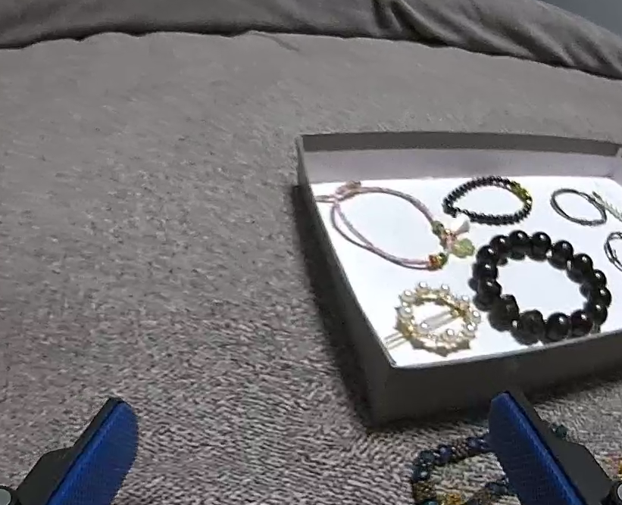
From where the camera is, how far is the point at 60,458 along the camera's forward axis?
8.0 cm

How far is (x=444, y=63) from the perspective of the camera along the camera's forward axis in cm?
58.9

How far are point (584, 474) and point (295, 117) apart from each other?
367 mm

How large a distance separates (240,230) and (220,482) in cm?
15.2

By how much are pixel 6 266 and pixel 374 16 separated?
0.64m

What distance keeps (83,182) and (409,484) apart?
272 millimetres

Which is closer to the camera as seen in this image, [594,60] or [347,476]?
[347,476]

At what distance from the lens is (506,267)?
0.25 meters

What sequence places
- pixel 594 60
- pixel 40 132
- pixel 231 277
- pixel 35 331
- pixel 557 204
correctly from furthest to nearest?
pixel 594 60
pixel 40 132
pixel 557 204
pixel 231 277
pixel 35 331

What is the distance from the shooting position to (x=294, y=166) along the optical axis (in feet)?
1.07

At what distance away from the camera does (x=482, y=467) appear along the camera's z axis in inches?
6.05

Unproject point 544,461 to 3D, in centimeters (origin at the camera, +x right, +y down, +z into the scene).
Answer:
(4.7, 4.2, 7.8)

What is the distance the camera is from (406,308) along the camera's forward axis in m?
0.22

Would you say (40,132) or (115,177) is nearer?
(115,177)

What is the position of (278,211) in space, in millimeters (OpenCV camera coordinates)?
(-20, -25, 282)

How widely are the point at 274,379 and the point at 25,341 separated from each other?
11.8 cm

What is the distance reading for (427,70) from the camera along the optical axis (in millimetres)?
557

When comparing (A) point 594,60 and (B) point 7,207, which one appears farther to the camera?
(A) point 594,60

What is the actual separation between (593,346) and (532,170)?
0.689ft

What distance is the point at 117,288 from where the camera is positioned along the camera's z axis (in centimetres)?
21.6

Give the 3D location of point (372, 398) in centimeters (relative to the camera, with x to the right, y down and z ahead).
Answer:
(2.3, 5.4, 16.7)

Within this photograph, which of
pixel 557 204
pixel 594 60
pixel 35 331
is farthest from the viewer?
pixel 594 60

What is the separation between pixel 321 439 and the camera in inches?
6.41
